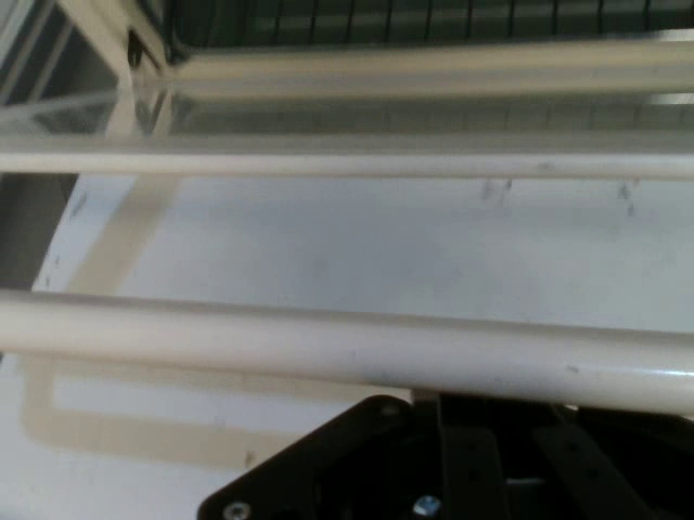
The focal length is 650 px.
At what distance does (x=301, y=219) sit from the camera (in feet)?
1.350

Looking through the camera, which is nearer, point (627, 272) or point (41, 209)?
point (627, 272)

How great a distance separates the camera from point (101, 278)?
1.399 ft

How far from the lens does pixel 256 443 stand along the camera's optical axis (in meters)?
0.363

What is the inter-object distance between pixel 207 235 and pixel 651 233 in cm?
26.2

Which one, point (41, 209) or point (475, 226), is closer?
point (475, 226)

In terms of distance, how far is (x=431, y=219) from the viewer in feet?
1.283

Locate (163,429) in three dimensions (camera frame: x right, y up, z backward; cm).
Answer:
(-10.6, -9.8, -37.8)

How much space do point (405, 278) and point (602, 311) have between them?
4.20 inches

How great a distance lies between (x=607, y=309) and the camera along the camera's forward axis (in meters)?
0.346

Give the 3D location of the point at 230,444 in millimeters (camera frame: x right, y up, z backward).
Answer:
(-65, -103, -366)

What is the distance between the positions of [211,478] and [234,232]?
14.9cm

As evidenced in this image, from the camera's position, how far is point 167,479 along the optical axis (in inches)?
14.39

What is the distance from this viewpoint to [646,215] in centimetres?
36.2

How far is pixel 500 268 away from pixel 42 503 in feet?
0.959

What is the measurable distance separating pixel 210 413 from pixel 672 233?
0.895ft

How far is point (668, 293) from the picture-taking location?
0.342 m

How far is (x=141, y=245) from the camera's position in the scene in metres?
0.431

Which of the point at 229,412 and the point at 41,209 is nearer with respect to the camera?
the point at 229,412

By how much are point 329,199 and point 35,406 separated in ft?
0.720

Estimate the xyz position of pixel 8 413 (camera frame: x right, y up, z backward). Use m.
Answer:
(-0.207, -0.094, -0.405)
